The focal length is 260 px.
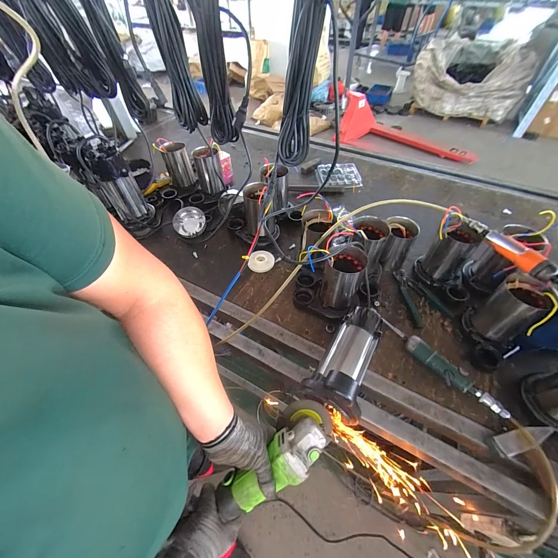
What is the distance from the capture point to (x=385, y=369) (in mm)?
595

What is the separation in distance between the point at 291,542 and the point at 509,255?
1208 millimetres

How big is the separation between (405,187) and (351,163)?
0.238 metres

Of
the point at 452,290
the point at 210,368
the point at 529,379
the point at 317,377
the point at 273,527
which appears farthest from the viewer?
the point at 273,527

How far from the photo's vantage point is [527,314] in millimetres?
518

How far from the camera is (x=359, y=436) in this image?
20.70 inches

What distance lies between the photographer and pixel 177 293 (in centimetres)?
33.0

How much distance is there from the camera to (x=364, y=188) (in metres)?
1.023

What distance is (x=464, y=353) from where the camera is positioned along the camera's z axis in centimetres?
62.0

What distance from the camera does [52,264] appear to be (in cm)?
20.9

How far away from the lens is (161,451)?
296 mm

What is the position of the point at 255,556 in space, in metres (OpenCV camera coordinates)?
(-0.087, 1.016, 0.957)

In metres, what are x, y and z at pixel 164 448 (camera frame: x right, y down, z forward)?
(-0.133, 0.195, 0.301)

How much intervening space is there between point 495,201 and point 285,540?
1.498 meters

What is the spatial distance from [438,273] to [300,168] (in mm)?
682

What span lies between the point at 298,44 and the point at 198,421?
1.949 ft

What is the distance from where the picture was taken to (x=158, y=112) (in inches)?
59.15

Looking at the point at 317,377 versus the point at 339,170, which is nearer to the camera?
the point at 317,377

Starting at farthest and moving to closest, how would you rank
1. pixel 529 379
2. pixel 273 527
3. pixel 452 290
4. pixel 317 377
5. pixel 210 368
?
pixel 273 527 → pixel 452 290 → pixel 529 379 → pixel 317 377 → pixel 210 368

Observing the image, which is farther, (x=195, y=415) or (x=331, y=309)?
(x=331, y=309)

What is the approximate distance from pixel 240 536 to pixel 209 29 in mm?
1526

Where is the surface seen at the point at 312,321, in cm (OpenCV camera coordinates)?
(8.5, 10.8, 67.0)
